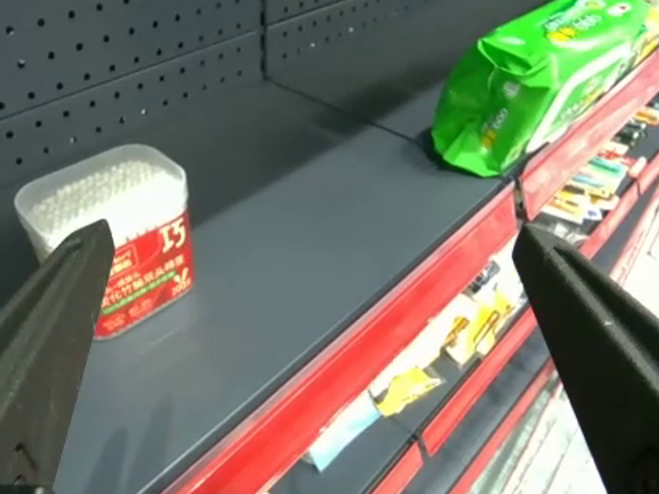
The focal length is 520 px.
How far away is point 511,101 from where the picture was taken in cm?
42.2

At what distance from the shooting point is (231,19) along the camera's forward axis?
569mm

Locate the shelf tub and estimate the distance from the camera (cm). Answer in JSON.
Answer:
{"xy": [149, 262], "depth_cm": 30.2}

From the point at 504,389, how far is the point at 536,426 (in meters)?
0.118

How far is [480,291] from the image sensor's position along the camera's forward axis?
33.22 inches

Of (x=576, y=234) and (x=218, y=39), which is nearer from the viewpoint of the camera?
(x=218, y=39)

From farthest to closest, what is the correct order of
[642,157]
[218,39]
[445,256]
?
[642,157] > [218,39] > [445,256]

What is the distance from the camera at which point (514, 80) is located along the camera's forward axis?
405 mm

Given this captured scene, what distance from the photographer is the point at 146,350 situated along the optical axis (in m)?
0.308

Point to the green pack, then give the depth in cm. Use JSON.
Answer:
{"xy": [535, 72], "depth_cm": 39.6}

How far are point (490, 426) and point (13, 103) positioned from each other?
3.657 feet

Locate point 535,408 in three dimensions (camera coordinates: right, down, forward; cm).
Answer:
(50.4, 40.0, 134.6)

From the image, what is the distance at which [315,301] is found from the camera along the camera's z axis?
346mm

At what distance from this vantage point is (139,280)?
0.996 feet

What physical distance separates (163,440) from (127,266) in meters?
0.098

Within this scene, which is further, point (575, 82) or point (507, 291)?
point (507, 291)

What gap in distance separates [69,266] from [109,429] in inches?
7.71

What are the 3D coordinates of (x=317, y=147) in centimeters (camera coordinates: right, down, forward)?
(-1.2, -9.3, 50.0)

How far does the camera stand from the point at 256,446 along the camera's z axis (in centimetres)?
28.4
